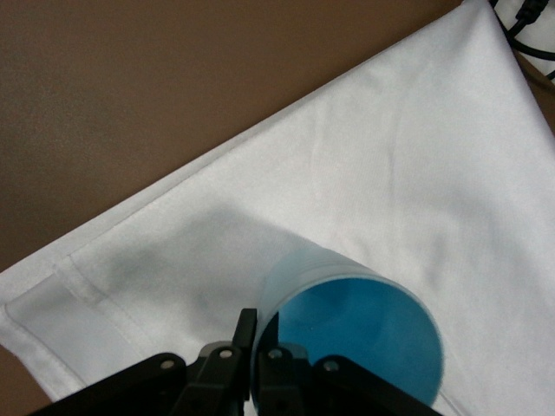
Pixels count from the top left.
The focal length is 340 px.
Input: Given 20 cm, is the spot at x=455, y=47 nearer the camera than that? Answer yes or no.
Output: no
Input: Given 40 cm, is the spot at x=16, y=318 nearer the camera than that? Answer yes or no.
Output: yes
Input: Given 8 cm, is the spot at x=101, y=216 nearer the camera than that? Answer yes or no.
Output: no
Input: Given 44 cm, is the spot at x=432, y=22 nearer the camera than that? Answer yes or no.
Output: yes
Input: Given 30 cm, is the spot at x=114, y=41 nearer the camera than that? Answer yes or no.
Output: yes
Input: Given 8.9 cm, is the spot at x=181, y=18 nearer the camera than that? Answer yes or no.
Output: no
